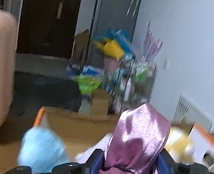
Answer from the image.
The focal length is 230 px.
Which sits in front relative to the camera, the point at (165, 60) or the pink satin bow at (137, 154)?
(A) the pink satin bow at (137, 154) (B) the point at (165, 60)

(A) the pink satin bow at (137, 154)

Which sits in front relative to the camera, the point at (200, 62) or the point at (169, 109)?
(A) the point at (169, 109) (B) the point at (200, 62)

(B) the point at (200, 62)

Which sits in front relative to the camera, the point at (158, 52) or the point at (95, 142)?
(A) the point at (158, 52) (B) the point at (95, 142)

(B) the point at (95, 142)

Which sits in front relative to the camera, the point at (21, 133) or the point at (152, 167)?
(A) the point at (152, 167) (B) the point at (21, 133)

(A) the point at (152, 167)

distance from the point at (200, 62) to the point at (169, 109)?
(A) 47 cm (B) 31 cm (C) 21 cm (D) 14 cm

(A) 47 cm

